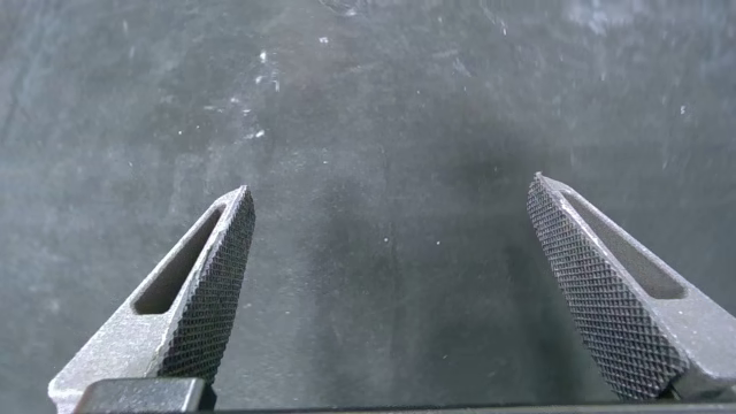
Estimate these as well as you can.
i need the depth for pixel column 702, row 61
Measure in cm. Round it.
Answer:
24
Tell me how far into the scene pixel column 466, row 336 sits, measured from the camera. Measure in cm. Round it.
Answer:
18
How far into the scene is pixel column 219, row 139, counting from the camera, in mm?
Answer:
228
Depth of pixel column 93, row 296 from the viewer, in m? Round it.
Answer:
0.20
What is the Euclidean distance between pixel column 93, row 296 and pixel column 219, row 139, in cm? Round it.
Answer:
11
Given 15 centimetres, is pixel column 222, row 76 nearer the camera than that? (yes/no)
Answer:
No.
